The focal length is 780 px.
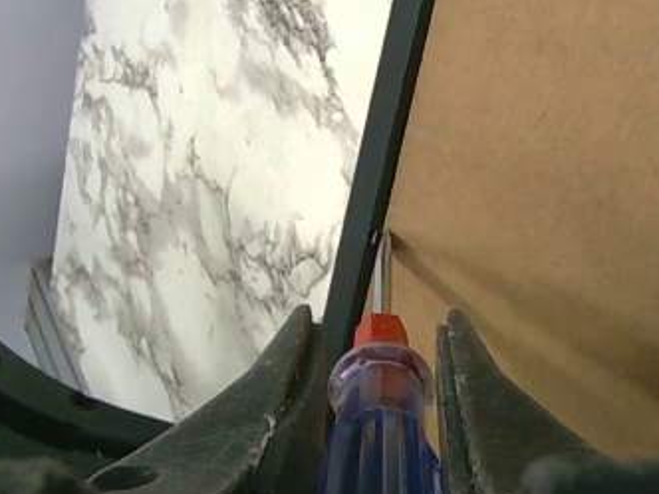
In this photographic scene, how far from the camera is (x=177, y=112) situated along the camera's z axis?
42.0 cm

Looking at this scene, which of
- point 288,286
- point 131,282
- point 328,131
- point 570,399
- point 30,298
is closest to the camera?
point 570,399

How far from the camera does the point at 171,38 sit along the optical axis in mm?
429

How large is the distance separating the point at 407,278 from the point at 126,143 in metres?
0.317

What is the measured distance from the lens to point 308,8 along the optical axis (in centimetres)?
30.0

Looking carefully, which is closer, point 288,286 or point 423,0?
point 423,0

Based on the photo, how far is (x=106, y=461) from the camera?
25.1 cm

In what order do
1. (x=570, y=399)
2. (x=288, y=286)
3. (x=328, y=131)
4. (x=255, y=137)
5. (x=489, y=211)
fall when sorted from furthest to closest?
(x=255, y=137) > (x=288, y=286) > (x=328, y=131) > (x=489, y=211) > (x=570, y=399)

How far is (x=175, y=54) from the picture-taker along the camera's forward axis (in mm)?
423

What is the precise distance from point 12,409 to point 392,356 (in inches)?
6.18

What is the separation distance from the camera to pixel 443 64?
214 millimetres

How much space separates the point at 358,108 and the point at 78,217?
1.247 feet

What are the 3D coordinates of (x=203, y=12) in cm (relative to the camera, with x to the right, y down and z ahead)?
(-6.1, -11.5, 39.0)

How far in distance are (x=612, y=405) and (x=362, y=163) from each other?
4.68 inches

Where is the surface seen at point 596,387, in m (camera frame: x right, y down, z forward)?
(0.059, 0.031, 0.167)

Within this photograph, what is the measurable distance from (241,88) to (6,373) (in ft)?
0.528

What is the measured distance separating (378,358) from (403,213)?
106mm

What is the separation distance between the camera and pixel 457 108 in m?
0.209

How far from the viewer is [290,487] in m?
0.072

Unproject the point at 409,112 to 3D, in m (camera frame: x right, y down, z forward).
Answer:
(0.025, -0.041, 0.233)

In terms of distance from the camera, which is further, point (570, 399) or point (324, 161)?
point (324, 161)

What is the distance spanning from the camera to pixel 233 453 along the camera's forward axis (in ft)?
0.275

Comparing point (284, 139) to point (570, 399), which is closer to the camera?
point (570, 399)
